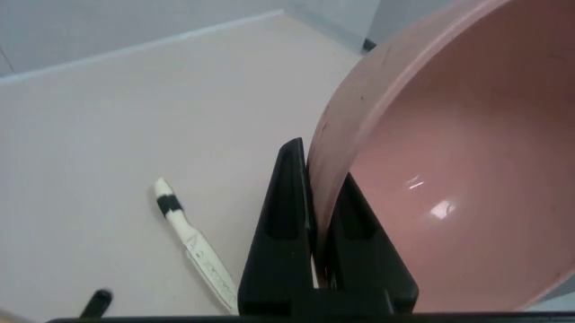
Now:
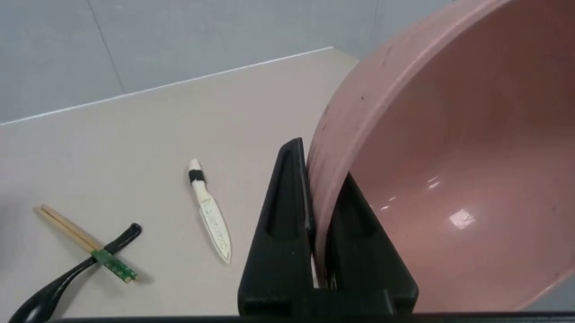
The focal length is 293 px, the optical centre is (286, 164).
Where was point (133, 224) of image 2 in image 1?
[98, 293]
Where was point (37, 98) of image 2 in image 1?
out of view
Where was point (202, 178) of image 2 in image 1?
[178, 205]
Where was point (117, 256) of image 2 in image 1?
out of view
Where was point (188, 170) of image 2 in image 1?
[155, 196]
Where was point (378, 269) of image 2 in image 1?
on the gripper
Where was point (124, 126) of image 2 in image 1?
[35, 132]
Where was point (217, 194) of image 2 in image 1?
[201, 223]
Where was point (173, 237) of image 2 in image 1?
[161, 298]
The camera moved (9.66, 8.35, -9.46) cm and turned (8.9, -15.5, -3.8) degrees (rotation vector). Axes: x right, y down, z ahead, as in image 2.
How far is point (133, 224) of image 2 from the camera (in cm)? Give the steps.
Match in image 1: (98, 293)
Lens distortion: small
Without the rotation = (98, 293) rotated by (-8.9, 15.5, 3.8) degrees = (177, 320)
Shift in y = 320 - 224 = 96 px
Pixels from centre = 320 - 164 = 156 px
Depth = (focal length · move down - pixels from centre · move ahead) / shift = (293 · 8.35 - 156 · (-9.46)) / 96 = (2446.55 - (-1475.76)) / 96 = 3922.31 / 96 = 40.9 cm
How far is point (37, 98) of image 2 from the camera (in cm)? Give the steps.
Match in image 1: out of view, so can't triangulate
Depth ≈ 60.0 cm
